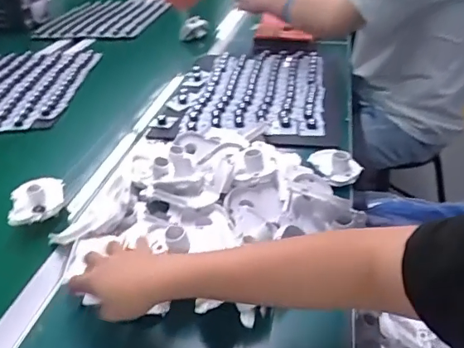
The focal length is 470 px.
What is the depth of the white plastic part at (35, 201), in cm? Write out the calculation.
Opposite edges: (10, 198), (64, 198)
Physical span: about 7.8 cm
Span in pixels = 64 - 10 = 54 px
Depth = focal length * physical span / span in pixels = 470 * 7.8 / 54 = 67.9 cm
